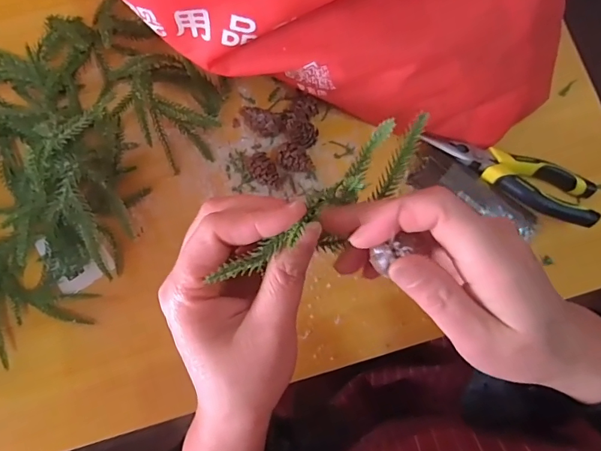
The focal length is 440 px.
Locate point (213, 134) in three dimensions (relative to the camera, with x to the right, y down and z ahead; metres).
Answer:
(-0.079, -0.083, 0.397)

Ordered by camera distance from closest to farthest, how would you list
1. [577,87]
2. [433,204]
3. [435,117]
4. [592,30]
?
[433,204]
[435,117]
[577,87]
[592,30]

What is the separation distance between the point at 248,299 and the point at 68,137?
0.658 feet

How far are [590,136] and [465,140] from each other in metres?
0.130

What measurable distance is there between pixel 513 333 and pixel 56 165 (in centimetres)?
31.0

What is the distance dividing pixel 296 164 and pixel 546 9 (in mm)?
221

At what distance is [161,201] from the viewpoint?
386 mm

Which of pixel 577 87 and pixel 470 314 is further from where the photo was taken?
pixel 577 87

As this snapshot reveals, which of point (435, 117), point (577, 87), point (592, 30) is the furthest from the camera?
point (592, 30)

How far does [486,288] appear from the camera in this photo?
0.183 meters

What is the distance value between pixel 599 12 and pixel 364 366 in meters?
0.835

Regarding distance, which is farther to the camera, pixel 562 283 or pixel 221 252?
pixel 562 283

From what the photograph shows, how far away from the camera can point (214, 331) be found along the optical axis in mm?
193

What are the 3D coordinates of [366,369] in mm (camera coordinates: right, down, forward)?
(59, 129, 394)

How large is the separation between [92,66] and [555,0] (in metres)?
0.393

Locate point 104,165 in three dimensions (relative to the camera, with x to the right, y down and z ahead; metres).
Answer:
(-0.160, -0.049, 0.358)

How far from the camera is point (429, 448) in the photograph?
0.267 metres

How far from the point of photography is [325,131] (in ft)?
1.325

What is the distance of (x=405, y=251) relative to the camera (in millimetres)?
190

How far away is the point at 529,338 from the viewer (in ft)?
0.603

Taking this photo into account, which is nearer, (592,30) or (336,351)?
(336,351)

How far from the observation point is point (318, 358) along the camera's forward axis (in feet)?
1.197

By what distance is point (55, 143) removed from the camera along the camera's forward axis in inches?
12.13
